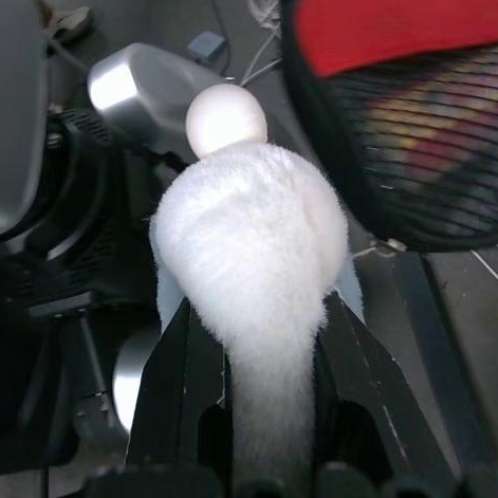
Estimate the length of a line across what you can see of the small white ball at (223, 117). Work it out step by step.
Actual span ≈ 1.8 cm
Edges: (185, 128), (261, 108)
Span in the image = √((261 - 185)² + (128 - 108)²) = 79 px
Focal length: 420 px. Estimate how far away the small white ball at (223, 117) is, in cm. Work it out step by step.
Depth = focal length × actual span / span in the image = 420 × 1.8 / 79 = 9.6 cm
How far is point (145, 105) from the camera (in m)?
0.32
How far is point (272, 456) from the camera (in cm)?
6.4
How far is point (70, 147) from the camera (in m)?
0.23
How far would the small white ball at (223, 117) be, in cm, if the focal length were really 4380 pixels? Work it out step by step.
Depth = focal length × actual span / span in the image = 4380 × 1.8 / 79 = 99.8 cm
